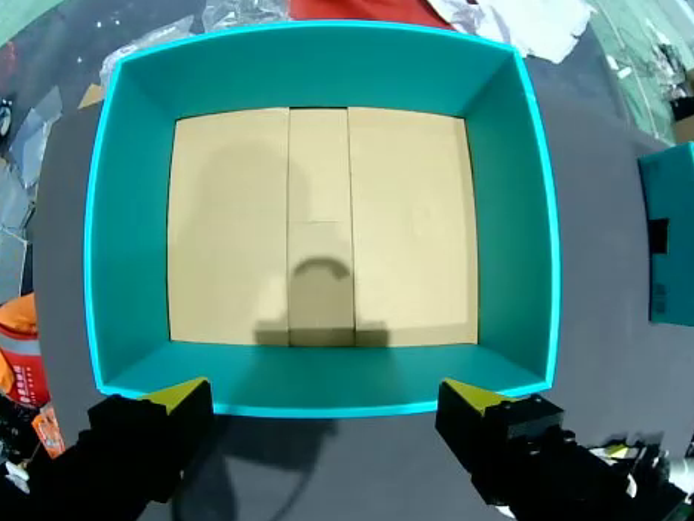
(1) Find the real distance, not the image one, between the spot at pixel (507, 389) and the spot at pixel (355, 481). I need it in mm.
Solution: approximately 250 mm
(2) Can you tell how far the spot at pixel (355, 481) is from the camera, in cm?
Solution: approximately 32.8 cm
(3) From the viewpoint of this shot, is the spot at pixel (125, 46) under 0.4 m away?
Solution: no
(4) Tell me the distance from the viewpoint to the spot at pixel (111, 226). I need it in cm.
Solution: approximately 21.6 cm
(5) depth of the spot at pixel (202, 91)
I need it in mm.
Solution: approximately 270 mm
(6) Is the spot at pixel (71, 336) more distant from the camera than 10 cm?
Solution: yes
